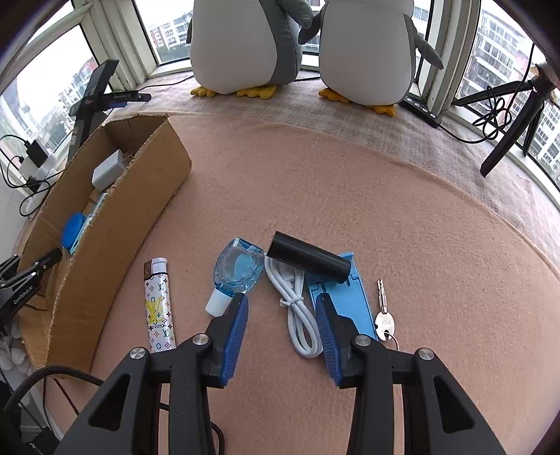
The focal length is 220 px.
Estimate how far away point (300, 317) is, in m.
0.124
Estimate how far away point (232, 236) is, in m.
0.165
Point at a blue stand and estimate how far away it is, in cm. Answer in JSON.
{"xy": [350, 298], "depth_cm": 13.3}
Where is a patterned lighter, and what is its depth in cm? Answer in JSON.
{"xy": [159, 308], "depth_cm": 13.6}
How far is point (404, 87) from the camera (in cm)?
17.8
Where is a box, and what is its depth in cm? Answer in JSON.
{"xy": [116, 224], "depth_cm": 12.8}
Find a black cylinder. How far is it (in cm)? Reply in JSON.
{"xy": [308, 261], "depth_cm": 12.6}
